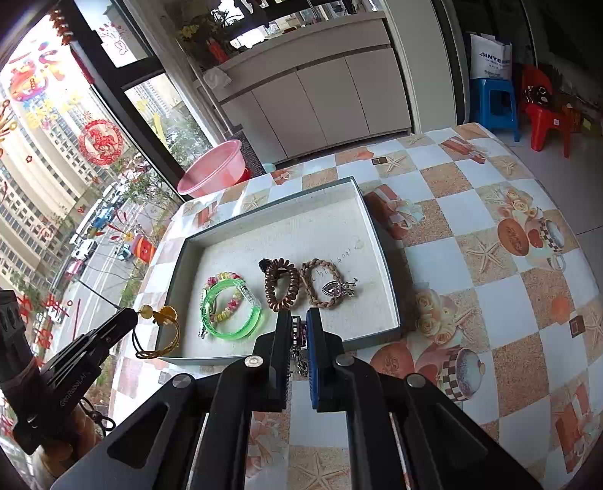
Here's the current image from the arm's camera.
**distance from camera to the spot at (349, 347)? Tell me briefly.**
Maybe 18.6 centimeters.

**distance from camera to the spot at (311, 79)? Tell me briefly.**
Maybe 109.0 centimeters.

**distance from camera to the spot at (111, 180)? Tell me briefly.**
Maybe 75.7 centimeters.

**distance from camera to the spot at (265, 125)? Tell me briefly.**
Maybe 134.3 centimeters.

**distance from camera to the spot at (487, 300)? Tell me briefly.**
Maybe 16.8 centimeters.

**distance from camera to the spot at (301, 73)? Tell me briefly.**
Maybe 106.3 centimeters.

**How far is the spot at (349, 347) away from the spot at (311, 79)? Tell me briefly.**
About 137.4 centimeters.

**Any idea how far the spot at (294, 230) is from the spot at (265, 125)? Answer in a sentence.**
It's about 128.3 centimeters.

